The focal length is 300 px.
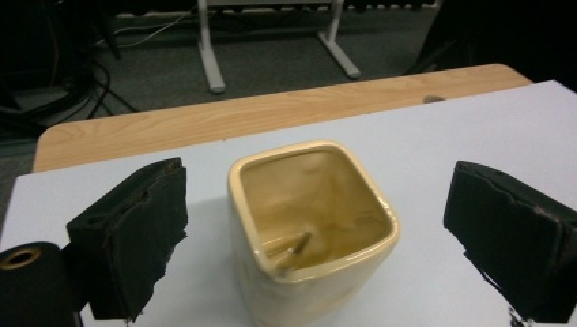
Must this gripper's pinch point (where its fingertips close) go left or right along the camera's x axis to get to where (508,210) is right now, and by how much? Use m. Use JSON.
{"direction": "right", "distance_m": 0.041}

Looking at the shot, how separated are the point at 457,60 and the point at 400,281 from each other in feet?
4.866

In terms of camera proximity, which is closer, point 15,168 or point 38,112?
point 15,168

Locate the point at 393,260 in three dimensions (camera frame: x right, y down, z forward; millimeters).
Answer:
(95, 87, 265)

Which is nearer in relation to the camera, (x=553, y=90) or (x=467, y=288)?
(x=467, y=288)

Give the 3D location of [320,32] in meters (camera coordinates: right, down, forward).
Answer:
(0.200, -0.833, 1.862)

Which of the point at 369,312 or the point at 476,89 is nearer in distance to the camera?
the point at 369,312

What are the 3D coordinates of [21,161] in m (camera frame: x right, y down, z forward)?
(-0.947, -0.009, 1.037)

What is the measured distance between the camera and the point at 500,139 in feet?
1.308

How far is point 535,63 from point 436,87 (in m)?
0.956

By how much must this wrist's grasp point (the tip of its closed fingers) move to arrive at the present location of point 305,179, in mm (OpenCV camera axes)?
(3, 4, 105)

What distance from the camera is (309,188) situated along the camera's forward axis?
22.8 centimetres

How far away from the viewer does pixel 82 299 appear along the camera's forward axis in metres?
0.064

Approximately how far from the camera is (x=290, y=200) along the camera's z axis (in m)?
0.235

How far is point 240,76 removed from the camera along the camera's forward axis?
1517 mm

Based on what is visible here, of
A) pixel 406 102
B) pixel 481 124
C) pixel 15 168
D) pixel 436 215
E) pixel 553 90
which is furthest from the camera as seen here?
pixel 15 168

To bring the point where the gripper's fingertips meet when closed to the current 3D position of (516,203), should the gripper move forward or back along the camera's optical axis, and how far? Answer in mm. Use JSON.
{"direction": "back", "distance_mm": 48}

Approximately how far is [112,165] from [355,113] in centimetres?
31.9

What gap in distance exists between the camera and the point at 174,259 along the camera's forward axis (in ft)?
0.802

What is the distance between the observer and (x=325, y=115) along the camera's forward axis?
426 millimetres

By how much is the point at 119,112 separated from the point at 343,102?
45.63 inches

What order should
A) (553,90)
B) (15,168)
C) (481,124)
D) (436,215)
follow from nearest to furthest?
1. (436,215)
2. (481,124)
3. (553,90)
4. (15,168)

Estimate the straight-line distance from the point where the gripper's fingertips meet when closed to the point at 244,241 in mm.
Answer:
62

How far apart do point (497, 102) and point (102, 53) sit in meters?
1.753

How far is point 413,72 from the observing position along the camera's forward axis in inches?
58.39

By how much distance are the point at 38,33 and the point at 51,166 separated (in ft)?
3.431

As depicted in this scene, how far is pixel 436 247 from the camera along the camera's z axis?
0.279 metres
